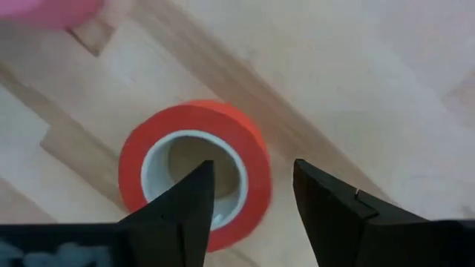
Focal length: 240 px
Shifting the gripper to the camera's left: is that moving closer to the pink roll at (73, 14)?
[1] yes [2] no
[1] yes
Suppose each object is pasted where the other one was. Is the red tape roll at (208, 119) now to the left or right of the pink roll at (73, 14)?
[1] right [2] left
[2] left
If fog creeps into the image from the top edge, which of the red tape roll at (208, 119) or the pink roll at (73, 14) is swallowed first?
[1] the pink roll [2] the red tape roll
[1] the pink roll
